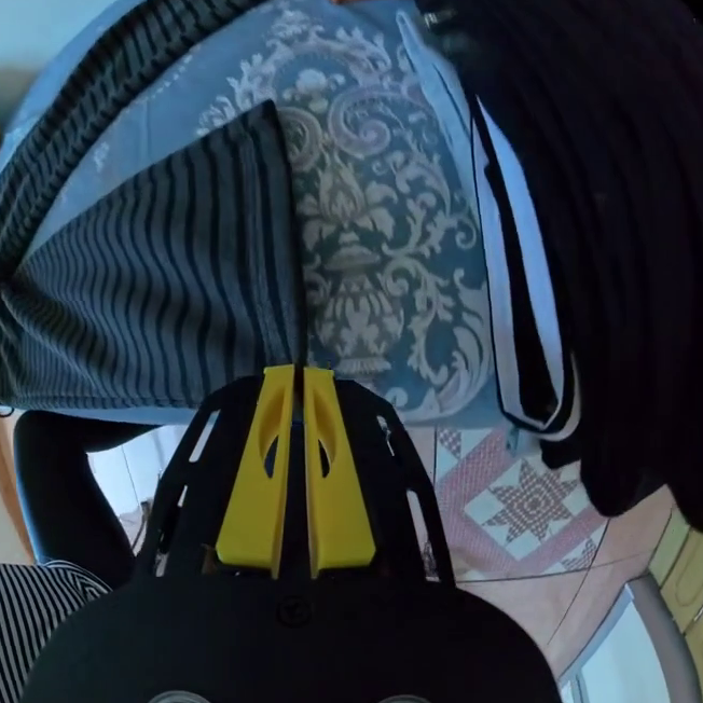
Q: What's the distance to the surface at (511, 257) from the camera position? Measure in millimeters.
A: Somewhere near 158mm.
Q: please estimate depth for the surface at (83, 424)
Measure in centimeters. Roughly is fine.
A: That's 45cm.
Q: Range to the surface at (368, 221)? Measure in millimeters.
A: It's 237mm away.
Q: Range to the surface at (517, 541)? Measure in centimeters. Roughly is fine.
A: The camera is 78cm from the surface at (517, 541).
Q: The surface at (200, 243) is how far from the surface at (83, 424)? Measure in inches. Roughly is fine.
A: I'd say 20in.
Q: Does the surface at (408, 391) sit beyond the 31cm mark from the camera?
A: No
